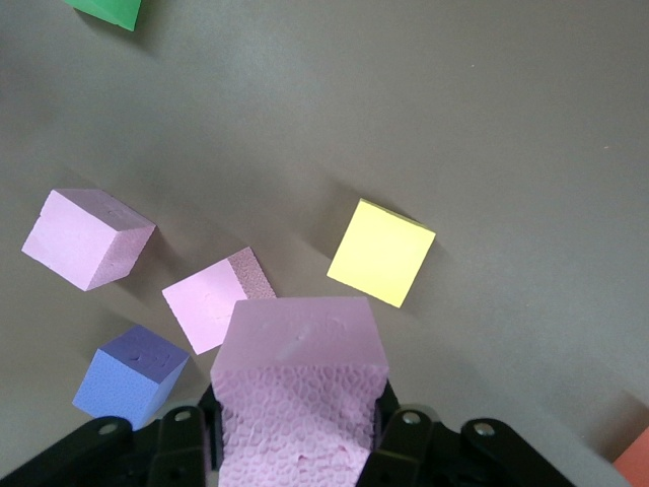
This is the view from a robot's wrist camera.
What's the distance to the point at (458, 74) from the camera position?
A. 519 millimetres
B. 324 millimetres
B

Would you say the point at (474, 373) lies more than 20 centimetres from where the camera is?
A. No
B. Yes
B

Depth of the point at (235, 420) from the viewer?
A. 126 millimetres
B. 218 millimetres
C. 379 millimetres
A

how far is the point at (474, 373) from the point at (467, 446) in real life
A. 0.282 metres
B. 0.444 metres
A

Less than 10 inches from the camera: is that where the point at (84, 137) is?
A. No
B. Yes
A

